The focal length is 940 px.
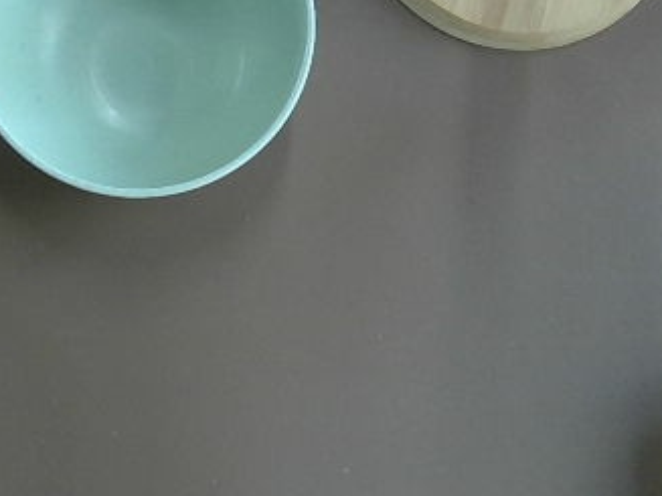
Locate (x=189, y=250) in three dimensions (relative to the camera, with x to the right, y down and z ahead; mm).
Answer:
(-62, 1, 404)

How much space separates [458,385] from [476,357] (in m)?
0.015

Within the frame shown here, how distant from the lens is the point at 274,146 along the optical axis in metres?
0.411

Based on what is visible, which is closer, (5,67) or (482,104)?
(5,67)

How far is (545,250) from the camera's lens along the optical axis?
0.419 metres

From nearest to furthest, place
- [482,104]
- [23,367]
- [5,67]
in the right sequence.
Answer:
[5,67] < [23,367] < [482,104]

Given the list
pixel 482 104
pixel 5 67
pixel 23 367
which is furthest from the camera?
pixel 482 104

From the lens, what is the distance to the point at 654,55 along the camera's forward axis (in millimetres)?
429

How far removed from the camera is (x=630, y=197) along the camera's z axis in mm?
424

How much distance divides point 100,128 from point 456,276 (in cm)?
16.6

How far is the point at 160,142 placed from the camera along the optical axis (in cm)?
38.8

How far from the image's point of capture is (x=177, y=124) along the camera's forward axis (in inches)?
15.46

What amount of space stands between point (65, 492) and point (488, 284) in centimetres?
20.2

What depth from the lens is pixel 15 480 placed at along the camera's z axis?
39.0 centimetres

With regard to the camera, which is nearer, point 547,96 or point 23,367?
point 23,367

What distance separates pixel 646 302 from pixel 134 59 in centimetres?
24.7

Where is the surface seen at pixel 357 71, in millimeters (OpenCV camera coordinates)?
(12, -79, 416)

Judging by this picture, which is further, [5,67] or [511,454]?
[511,454]

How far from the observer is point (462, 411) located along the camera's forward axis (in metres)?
0.411

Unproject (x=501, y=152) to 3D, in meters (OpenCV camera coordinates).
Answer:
(0.075, -0.042, 0.420)

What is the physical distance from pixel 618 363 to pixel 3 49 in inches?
11.45

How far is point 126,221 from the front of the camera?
15.83 inches

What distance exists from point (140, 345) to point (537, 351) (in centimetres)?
17.2
